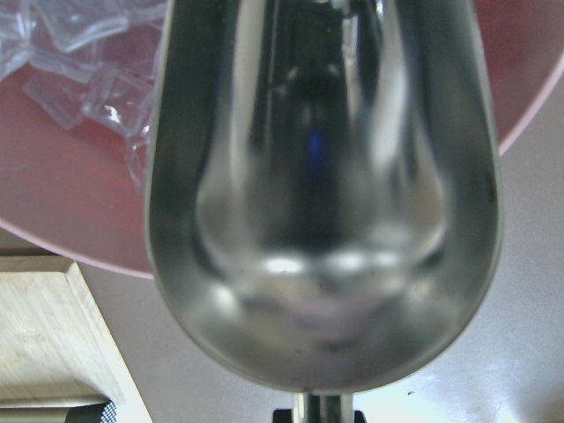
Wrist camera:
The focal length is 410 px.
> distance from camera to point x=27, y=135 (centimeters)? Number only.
16.3
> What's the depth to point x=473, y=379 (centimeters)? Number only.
39.9
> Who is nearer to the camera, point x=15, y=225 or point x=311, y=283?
point x=311, y=283
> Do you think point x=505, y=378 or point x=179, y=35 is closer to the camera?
point x=179, y=35
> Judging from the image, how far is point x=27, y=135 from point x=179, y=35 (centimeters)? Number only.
9.8
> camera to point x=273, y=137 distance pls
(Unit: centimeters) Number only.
9.6
